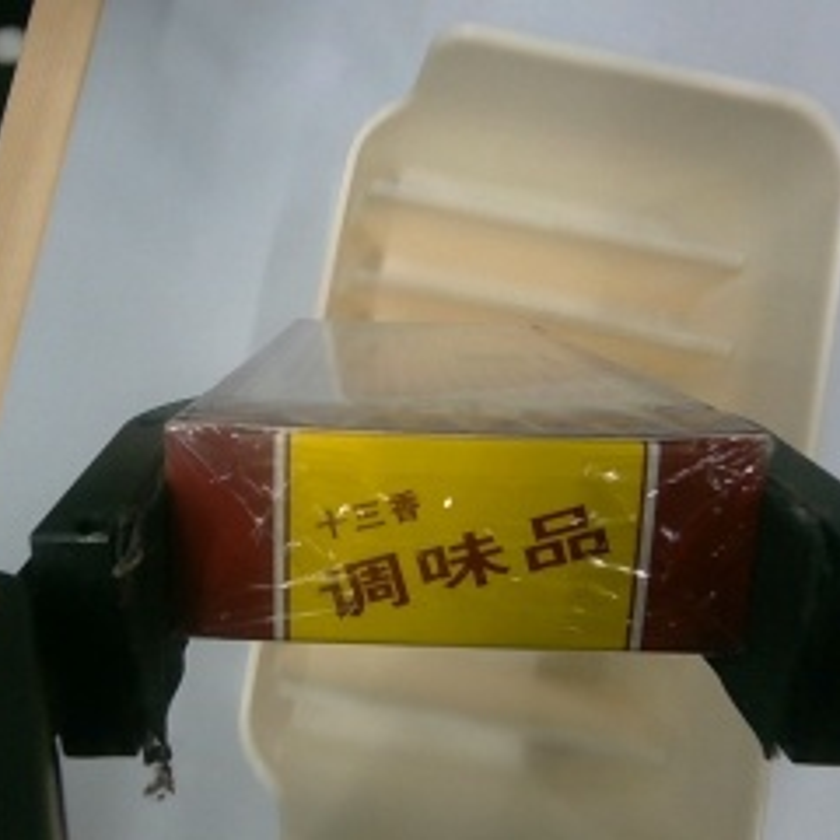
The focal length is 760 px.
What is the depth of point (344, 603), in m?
0.067
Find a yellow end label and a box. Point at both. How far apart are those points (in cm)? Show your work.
Yellow end label: at (460, 544), depth ≈ 6.6 cm
Box: at (449, 488), depth ≈ 6.6 cm
Offset across the image ≈ 0.5 cm
Depth offset = 6.6 - 6.6 = 0.0 cm
Total distance = √(offset across the image² + depth offset²) = √(0.5² + 0.0²) = 0.5 cm
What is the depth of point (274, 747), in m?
0.247
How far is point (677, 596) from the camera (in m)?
0.070
